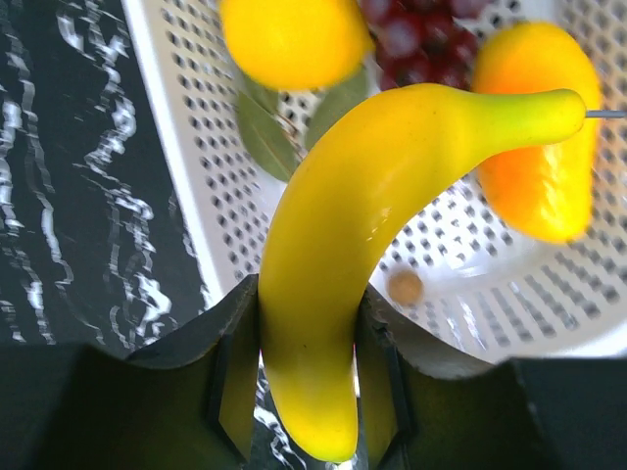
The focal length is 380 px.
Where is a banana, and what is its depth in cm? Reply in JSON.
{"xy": [412, 139], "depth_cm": 9.6}
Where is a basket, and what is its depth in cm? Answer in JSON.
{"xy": [507, 294], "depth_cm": 22.8}
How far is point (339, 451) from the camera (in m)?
0.144
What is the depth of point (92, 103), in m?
0.302
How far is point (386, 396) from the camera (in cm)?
8.1
